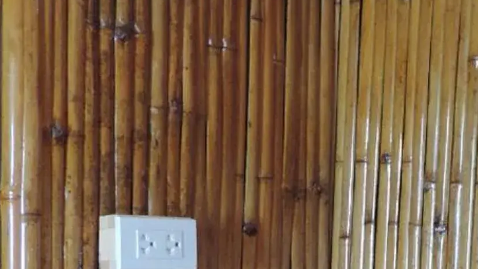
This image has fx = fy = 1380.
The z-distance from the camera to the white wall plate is 1.66 metres.
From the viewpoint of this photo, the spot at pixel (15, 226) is 1.57 metres away.
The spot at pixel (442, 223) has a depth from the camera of 1.82 metres.
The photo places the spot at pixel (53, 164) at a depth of 1.59 metres.
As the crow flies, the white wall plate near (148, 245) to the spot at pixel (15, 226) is 0.16 metres.
